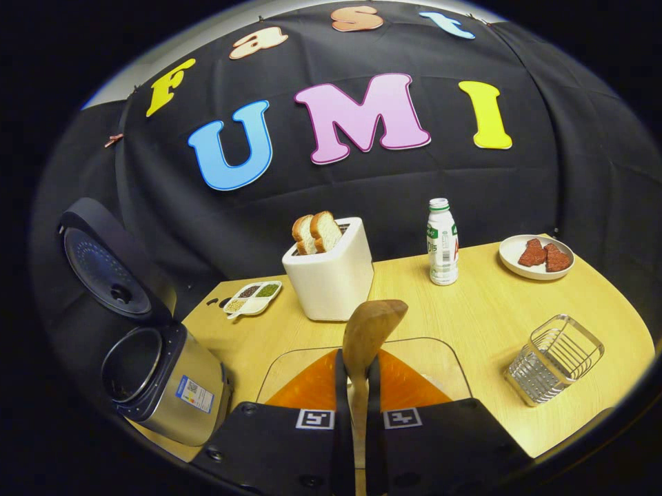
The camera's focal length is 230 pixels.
> What's the depth to the white toaster at column 330, row 275?
Around 0.376 m
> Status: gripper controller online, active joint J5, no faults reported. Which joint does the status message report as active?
The status message reports J5 as the active joint.
> Which is nearer in depth, the spot at column 325, row 333 or the wooden spoon at column 369, row 329?
The wooden spoon at column 369, row 329
> depth from camera for the spot at column 274, row 181
Around 0.636 m
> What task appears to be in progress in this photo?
The gripper appears to be handling a wooden utensil at a table set with food and kitchen items.
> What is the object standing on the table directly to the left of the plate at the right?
A white bottle
> What's the distance from my viewpoint to the spot at column 194, row 255?
Around 0.758 m
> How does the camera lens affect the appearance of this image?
The image shows strong fisheye distortion, with dark, curved borders around the scene.
